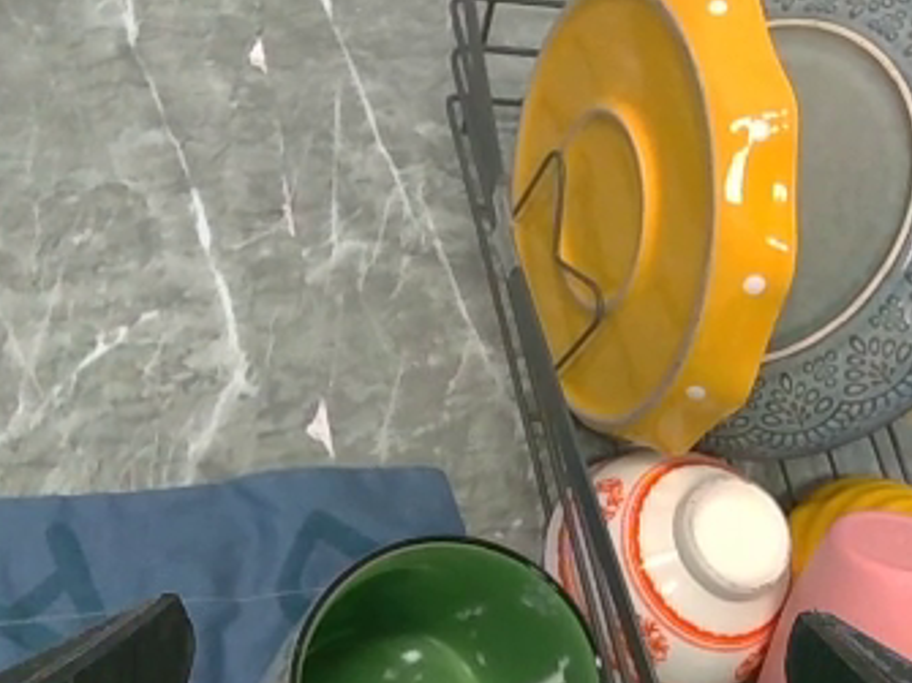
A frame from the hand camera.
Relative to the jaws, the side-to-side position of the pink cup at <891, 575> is 0.132m right.
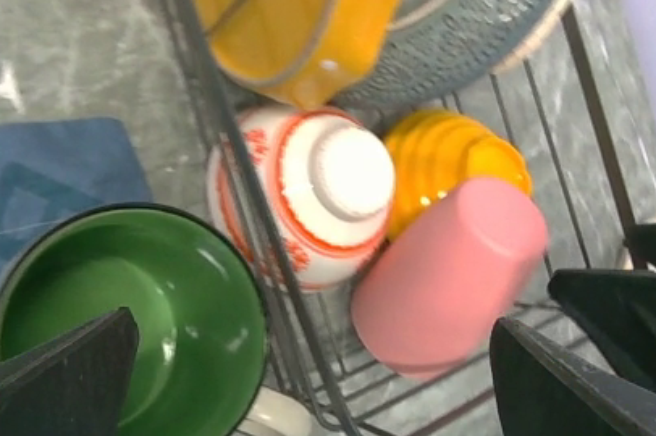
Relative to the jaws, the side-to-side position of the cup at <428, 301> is 0.052m right.
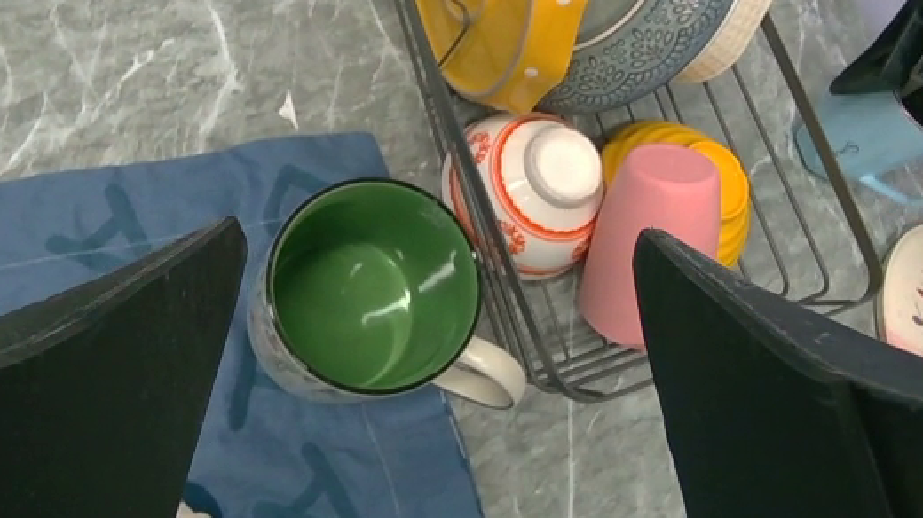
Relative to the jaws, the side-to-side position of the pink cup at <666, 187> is 0.112m right.
